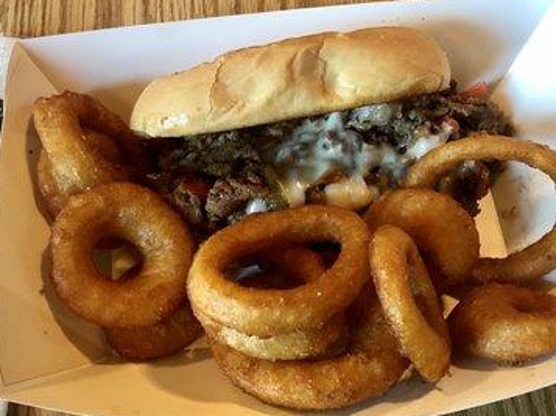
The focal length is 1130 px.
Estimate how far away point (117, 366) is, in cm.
49.7
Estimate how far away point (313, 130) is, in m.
0.519
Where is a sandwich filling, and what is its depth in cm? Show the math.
Position in the image: (323, 159)
Edges: (154, 184), (510, 125)
Apparent size = √((510 − 154)² + (184 − 125)²) = 361 px
Real size ≈ 16.7 cm
Depth = focal length × real size ÷ apparent size = 1130 × 16.7 ÷ 361 = 52.3 cm
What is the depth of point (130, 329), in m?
0.498
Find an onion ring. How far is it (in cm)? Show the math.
Position in the image: (326, 374)
Edges: (232, 382), (402, 357)
Apparent size = √((402 − 232)² + (382 − 357)²) = 172 px
Real size ≈ 7.0 cm
Depth = focal length × real size ÷ apparent size = 1130 × 7.0 ÷ 172 = 46.0 cm
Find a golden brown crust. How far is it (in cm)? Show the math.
Position in the image: (293, 80)
Edges: (131, 114), (443, 52)
Apparent size = √((443 − 131)² + (114 − 52)²) = 318 px
Real size ≈ 14.1 cm
Depth = focal length × real size ÷ apparent size = 1130 × 14.1 ÷ 318 = 50.1 cm
